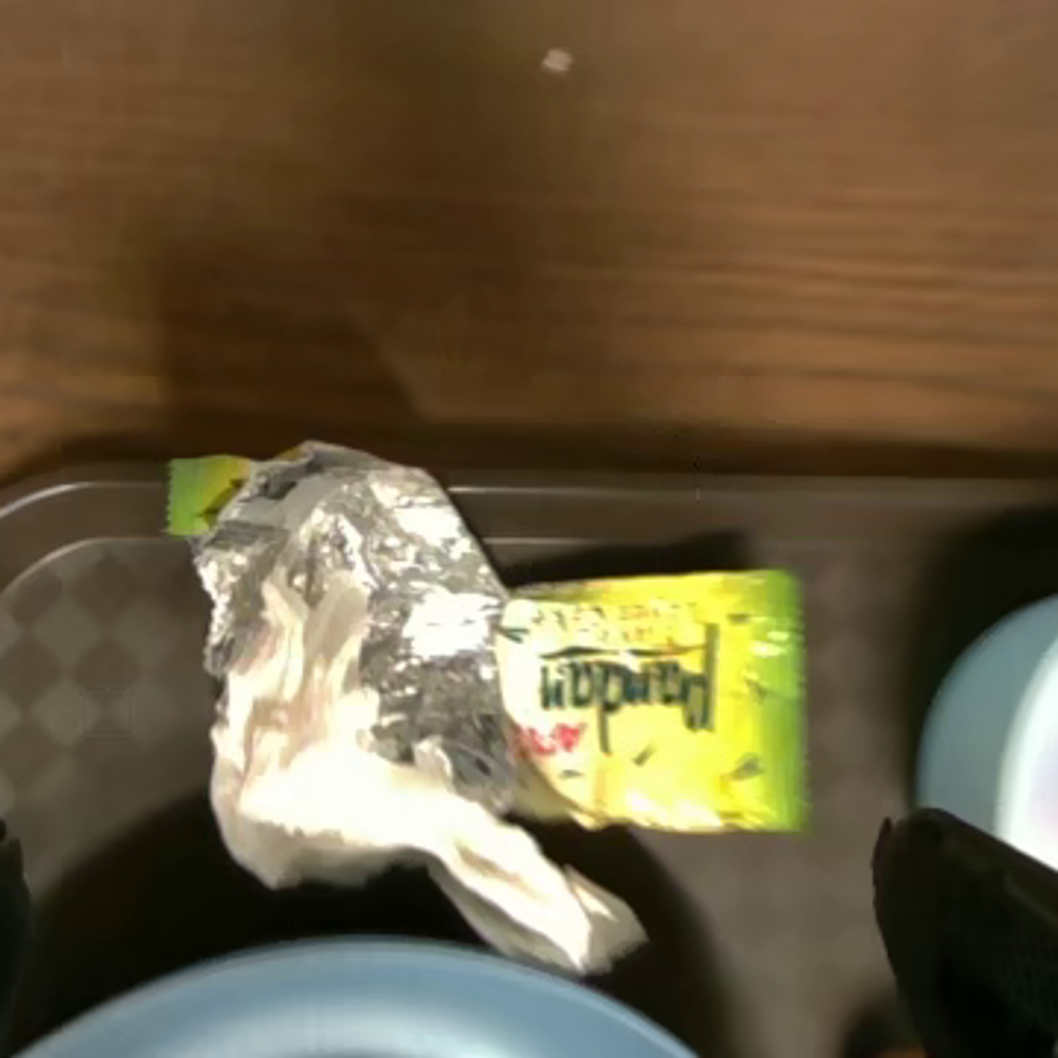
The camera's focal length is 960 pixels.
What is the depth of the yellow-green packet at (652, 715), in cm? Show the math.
Physical size ~ 5.5 cm
Opposite edges: (649, 576), (656, 826)
Size in pixels = sqrt((656 - 649)**2 + (826 - 576)**2) = 250 px
Distance = focal length * physical size / size in pixels = 960 * 5.5 / 250 = 21.1 cm
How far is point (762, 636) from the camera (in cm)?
21.5
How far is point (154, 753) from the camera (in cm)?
21.0
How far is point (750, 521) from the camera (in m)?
0.232
